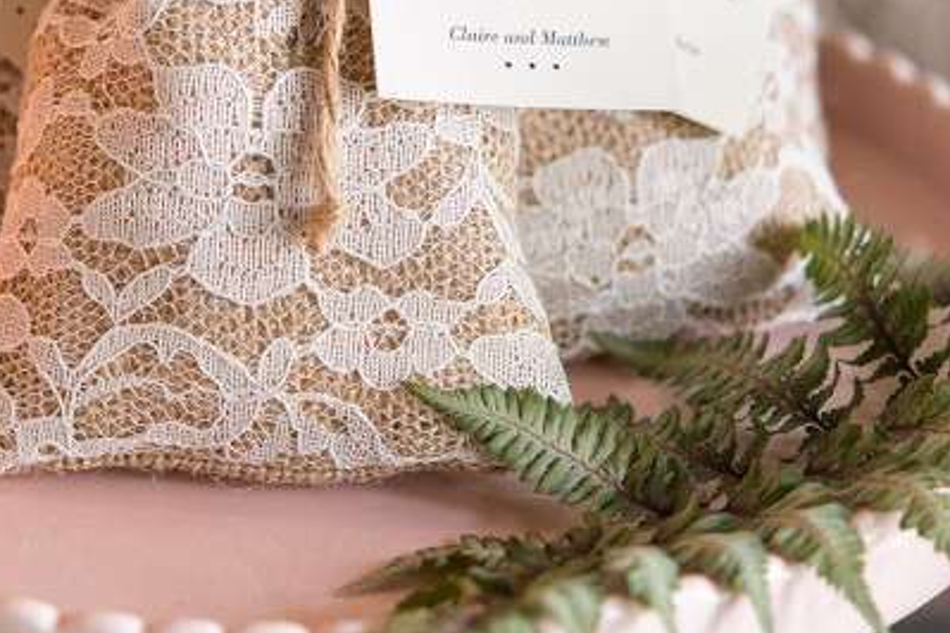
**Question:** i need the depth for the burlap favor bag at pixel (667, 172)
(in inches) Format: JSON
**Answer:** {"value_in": 18.1}

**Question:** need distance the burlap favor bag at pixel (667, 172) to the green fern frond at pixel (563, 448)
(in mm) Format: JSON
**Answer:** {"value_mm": 64}

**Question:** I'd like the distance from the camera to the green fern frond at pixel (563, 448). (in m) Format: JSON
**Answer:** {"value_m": 0.414}

